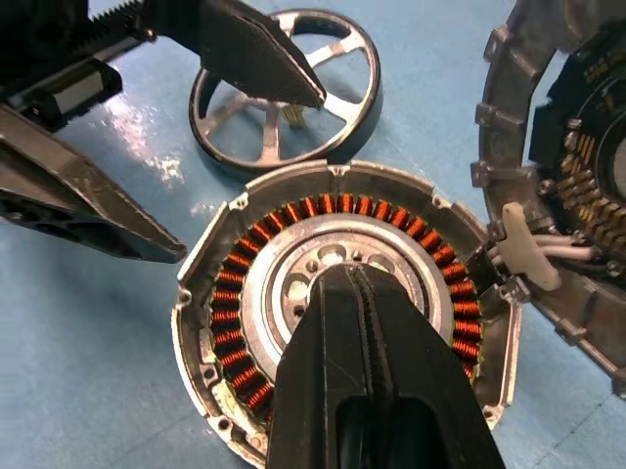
What's the length of the vector from the surface at <336, 53> to the surface at <528, 79>? approximately 10.4cm
What's the length of the vector from the surface at <207, 165> to the surface at <240, 382>? approximately 11.0cm
What's the length of the vector from the surface at <52, 50> to the surface at <27, 284>? approximately 8.9cm
I'd like to know which is nearer the camera: the surface at <336, 53> or the surface at <27, 284>. the surface at <27, 284>
Who is nearer to the camera, the surface at <58, 363> or the surface at <528, 79>? the surface at <528, 79>
How much distance separates the camera from the surface at <207, 165>? approximately 18.0cm
